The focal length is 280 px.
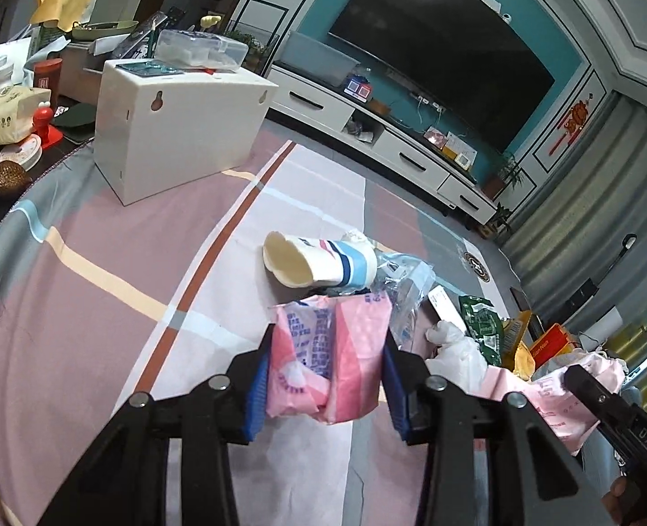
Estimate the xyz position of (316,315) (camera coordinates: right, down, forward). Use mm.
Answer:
(-3, 20, 107)

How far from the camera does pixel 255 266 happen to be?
245 mm

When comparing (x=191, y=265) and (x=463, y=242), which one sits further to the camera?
(x=463, y=242)

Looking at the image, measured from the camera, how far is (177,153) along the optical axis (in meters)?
0.22

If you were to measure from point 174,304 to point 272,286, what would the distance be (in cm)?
8.7

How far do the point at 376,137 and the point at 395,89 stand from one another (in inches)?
17.42

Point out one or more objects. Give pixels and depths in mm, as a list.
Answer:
- white box [175, 120]: 192 mm
- paper cup [319, 265]: 200 mm
- pink tissue packet [330, 355]: 99 mm

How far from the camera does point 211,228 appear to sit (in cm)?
24.7

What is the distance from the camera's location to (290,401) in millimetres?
90

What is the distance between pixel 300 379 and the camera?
0.09 m

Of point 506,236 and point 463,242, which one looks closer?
point 463,242

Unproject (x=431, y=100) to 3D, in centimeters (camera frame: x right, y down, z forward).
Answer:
(80.8, -121.7, 171.3)

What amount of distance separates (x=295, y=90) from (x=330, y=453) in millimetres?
1812

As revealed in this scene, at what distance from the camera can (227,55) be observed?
211 millimetres

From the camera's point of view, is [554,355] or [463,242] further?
[554,355]

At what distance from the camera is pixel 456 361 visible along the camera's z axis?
8.59 inches

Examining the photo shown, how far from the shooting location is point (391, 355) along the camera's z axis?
0.10 metres

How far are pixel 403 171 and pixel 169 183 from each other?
1.86m
